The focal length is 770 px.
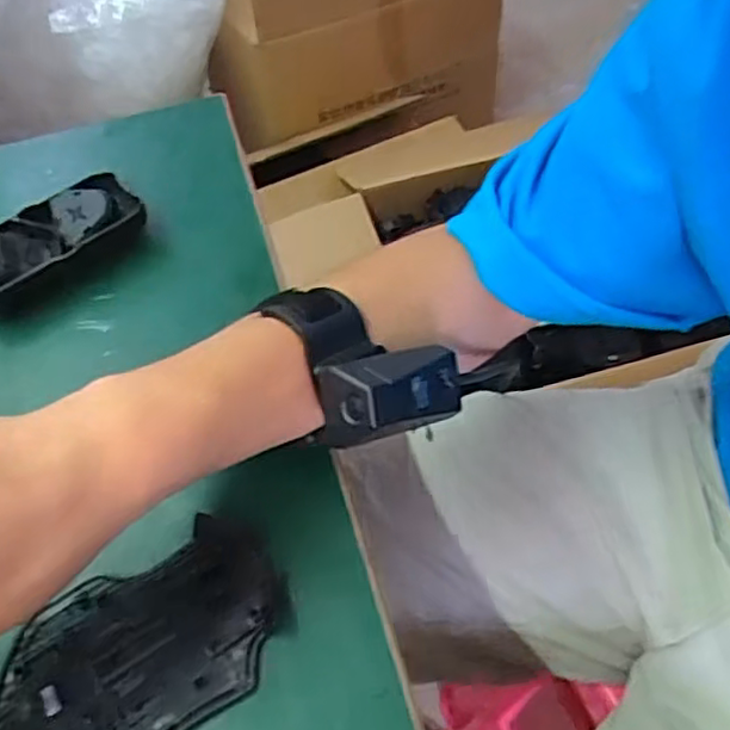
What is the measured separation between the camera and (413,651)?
0.553 metres

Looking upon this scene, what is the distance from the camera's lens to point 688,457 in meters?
0.497

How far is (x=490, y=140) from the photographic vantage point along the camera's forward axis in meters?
1.221

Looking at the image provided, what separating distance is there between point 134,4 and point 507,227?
3.069ft

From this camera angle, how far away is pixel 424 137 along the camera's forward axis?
3.995 ft

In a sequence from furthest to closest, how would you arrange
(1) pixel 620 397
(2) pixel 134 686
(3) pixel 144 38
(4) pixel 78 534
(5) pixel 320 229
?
(3) pixel 144 38 → (5) pixel 320 229 → (1) pixel 620 397 → (2) pixel 134 686 → (4) pixel 78 534

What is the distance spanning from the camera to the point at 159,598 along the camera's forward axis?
1.077 ft

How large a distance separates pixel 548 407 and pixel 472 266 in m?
0.174

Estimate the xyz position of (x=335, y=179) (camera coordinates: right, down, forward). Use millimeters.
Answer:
(-43, -276, 1116)

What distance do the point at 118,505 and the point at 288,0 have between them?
118.2 centimetres

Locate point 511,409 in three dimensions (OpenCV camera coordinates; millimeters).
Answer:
(98, 29, 523)

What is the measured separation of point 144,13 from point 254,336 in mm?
992

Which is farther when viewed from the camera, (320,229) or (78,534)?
(320,229)

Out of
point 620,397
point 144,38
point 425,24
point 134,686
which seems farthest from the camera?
point 425,24

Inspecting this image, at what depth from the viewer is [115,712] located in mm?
305

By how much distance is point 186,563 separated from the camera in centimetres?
33.5

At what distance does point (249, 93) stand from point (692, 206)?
3.818 ft

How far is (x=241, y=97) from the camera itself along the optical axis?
4.469 feet

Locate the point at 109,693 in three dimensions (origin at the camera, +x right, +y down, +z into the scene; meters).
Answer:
(-0.100, 0.127, 0.308)

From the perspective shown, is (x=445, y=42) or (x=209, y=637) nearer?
(x=209, y=637)

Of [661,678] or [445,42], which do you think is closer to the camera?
[661,678]

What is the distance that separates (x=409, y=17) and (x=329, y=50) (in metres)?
0.210

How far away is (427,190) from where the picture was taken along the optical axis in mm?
1030
